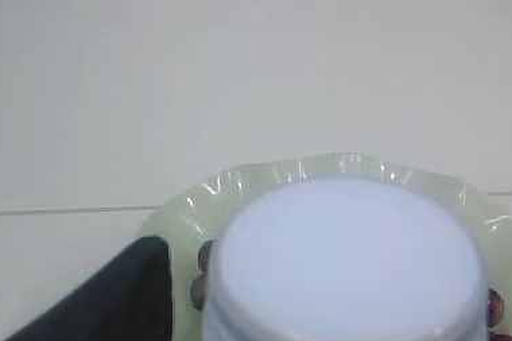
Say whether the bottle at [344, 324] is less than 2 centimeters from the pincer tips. no
